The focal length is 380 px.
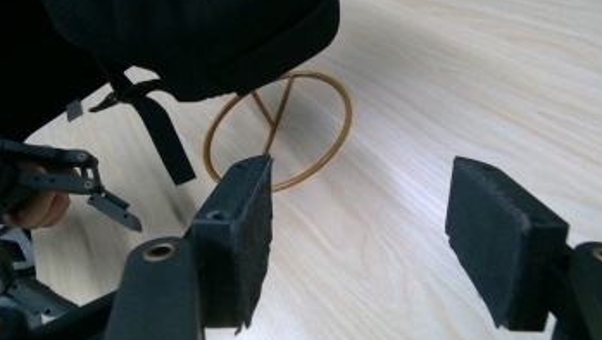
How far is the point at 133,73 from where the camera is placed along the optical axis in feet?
1.822

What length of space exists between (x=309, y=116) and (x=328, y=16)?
15.7cm

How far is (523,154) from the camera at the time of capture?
268 mm

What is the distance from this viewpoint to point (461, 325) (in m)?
0.223

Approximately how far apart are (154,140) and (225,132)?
0.460ft

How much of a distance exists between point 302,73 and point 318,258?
216 millimetres

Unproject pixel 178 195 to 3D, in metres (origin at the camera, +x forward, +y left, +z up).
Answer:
(0.374, 0.119, -0.025)

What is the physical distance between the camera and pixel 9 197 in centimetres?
27.9

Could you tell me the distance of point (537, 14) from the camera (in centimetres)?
34.2

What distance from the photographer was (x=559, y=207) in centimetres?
23.8

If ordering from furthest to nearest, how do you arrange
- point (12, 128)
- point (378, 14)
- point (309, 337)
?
1. point (12, 128)
2. point (378, 14)
3. point (309, 337)

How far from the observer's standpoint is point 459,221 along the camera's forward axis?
93mm

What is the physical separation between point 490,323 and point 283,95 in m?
0.283

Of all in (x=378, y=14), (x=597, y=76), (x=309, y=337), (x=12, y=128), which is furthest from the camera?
(x=12, y=128)

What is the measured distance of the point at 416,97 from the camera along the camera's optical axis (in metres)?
0.336

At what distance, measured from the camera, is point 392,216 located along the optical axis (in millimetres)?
279

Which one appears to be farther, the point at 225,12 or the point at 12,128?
the point at 12,128

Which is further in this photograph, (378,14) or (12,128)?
(12,128)

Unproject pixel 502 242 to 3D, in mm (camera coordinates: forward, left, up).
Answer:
(74, -41, -15)

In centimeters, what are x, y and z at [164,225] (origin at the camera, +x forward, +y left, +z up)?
(35.8, 12.6, -5.1)

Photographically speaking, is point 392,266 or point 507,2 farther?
point 507,2

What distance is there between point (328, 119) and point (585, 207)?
0.709 ft

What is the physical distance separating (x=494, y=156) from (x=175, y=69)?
23.2cm
